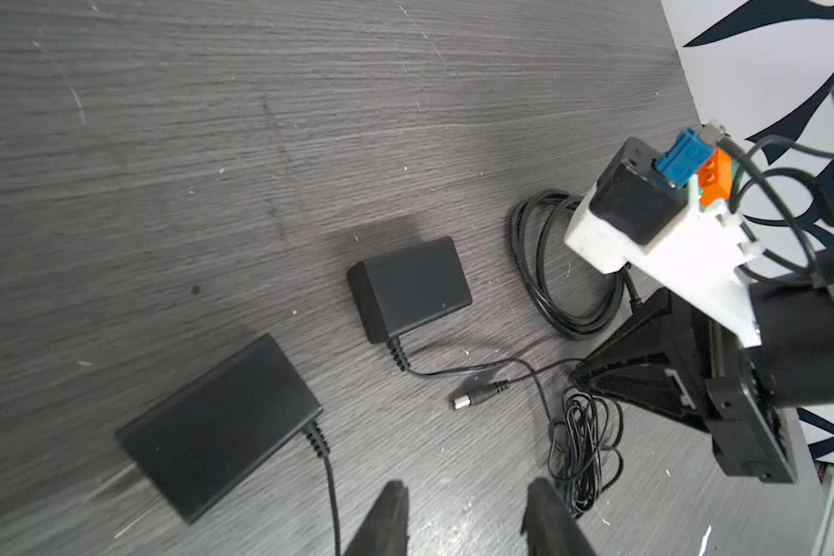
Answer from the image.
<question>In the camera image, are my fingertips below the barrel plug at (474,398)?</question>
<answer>Yes.</answer>
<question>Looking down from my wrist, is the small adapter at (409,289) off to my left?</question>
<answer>Yes.</answer>
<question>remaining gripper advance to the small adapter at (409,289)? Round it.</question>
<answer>3 inches.</answer>
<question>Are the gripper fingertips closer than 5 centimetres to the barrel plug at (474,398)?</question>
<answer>No.</answer>
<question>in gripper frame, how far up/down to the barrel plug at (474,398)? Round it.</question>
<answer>Down by 2 inches.</answer>
